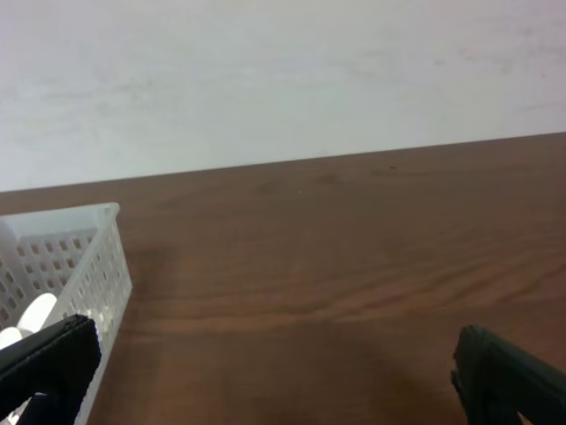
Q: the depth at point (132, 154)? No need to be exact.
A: 0.60 m
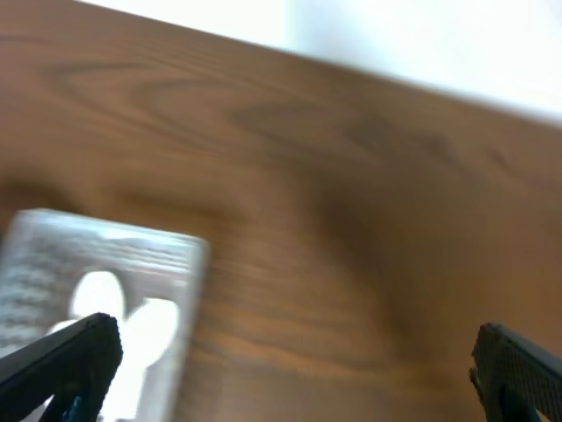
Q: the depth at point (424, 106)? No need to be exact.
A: 0.45 m
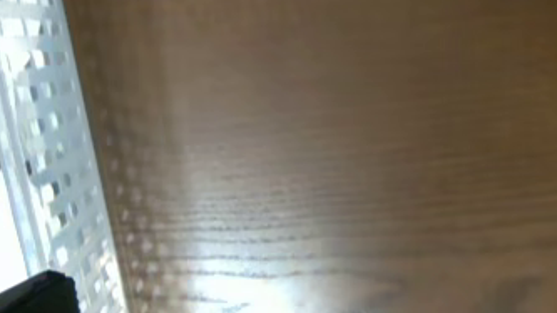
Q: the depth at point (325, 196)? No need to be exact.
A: 0.29 m
